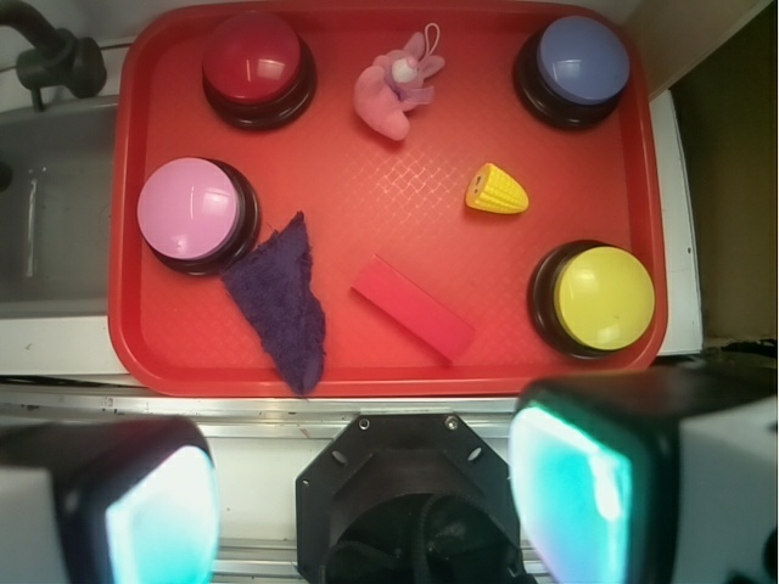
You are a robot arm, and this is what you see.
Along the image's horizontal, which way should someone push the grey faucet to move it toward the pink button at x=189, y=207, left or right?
right

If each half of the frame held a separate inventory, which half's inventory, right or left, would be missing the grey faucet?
right

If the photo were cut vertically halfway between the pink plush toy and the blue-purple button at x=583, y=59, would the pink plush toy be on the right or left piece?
left

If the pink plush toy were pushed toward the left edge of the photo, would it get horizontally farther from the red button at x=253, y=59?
no

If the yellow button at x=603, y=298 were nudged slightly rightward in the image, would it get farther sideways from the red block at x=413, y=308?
yes

